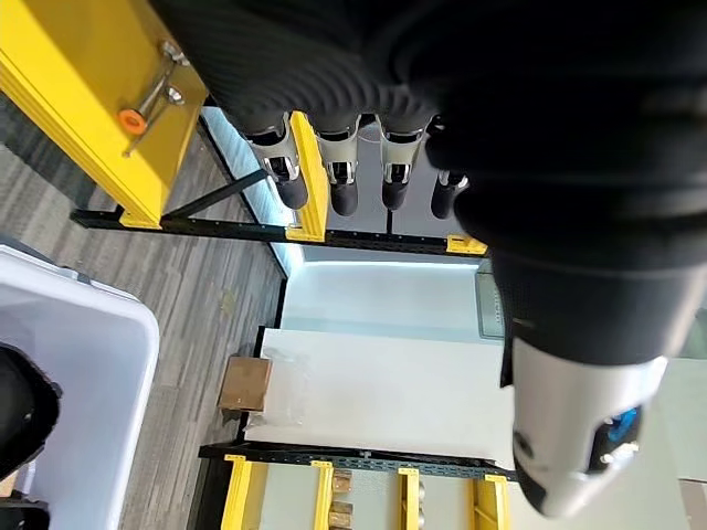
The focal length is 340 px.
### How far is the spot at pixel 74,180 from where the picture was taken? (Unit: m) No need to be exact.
0.75 m

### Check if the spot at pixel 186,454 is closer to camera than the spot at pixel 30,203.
No

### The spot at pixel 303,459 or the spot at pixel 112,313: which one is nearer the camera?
The spot at pixel 112,313

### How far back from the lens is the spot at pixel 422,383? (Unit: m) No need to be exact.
1.58 m

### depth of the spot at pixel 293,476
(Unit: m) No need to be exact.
1.40 m

